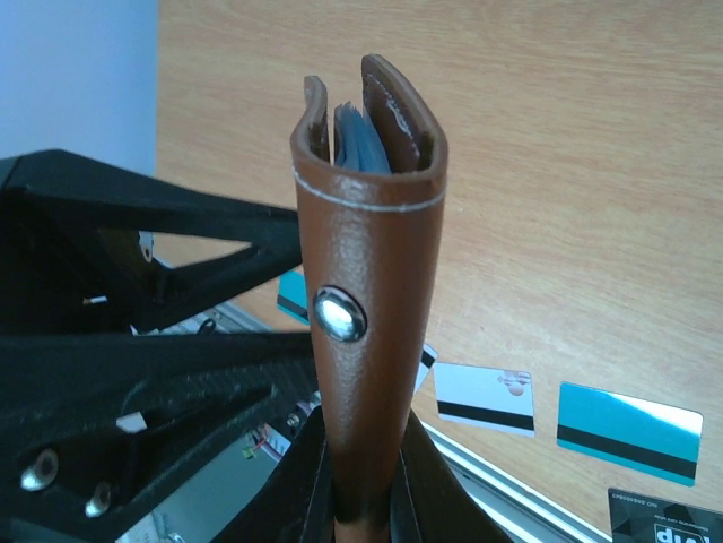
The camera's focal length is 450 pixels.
**Estimate depth: the surface at [277, 289].**
50.5 cm from the camera.

**How far is the surface at [498, 367] from where the picture was taken?**
Estimated at 35.8 cm.

**Is the surface at [537, 145] or the surface at [51, 414] the nearer one?**
It's the surface at [51, 414].

**Tell me which of the surface at [676, 335] and the surface at [286, 180] sits nearer to the lens.**
It looks like the surface at [676, 335] is nearer.

**what is distance of the surface at [684, 417] to the camera**
It's 28.5 cm away.

